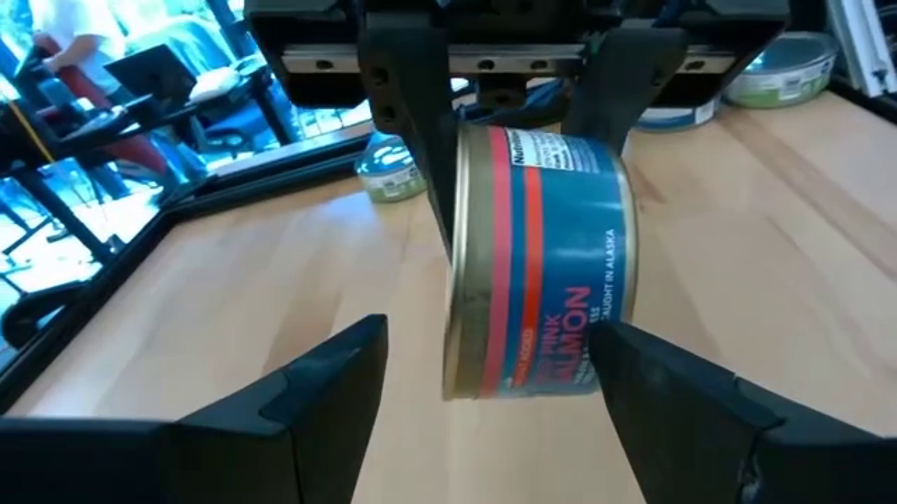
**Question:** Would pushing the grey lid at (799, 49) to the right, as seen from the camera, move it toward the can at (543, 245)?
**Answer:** No

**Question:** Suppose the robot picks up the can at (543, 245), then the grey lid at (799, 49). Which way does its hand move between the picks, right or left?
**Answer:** Right

